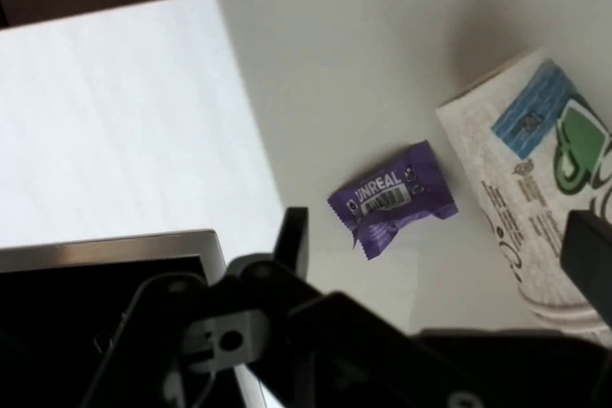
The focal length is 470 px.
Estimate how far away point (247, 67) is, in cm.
28.7
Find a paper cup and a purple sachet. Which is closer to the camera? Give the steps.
Paper cup: pixel (549, 181), depth ≈ 20.9 cm
Purple sachet: pixel (395, 198), depth ≈ 28.7 cm
Comparison: 20.9 < 28.7
Closer: paper cup
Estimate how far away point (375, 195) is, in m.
0.286
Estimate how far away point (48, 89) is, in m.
0.313
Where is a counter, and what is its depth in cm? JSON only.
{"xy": [328, 92], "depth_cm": 28.4}
